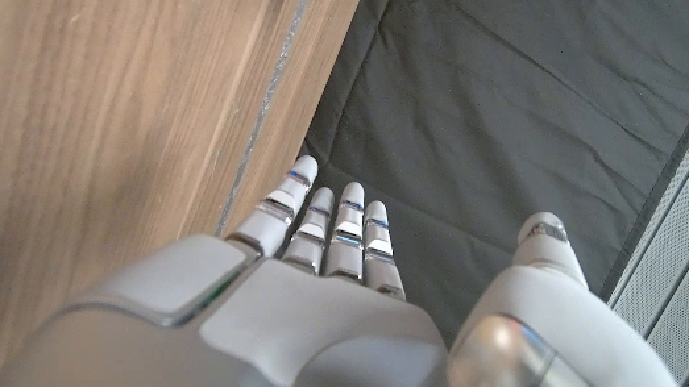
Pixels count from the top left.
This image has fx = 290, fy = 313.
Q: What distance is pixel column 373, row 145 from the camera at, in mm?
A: Roughly 631 millimetres from the viewpoint.
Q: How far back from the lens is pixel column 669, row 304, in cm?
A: Approximately 103.4 centimetres.
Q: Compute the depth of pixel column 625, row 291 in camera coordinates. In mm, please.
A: Close to 1200 millimetres.
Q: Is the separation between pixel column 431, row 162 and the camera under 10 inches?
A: Nope.
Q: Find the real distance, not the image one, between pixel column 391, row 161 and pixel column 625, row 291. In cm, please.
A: About 142.2 centimetres, straight-line.
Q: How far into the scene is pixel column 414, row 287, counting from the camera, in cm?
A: 66.0 centimetres from the camera.
